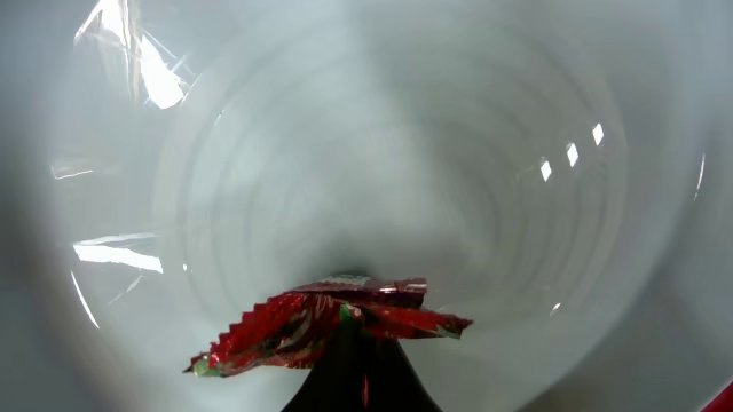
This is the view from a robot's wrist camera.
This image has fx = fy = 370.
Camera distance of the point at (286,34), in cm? 7.1 centimeters
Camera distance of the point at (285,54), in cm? 7.2 centimeters
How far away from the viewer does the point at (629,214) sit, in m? 0.097 meters
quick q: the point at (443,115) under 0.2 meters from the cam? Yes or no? yes
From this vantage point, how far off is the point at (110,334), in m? 0.090 meters
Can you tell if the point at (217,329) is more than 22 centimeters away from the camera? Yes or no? no
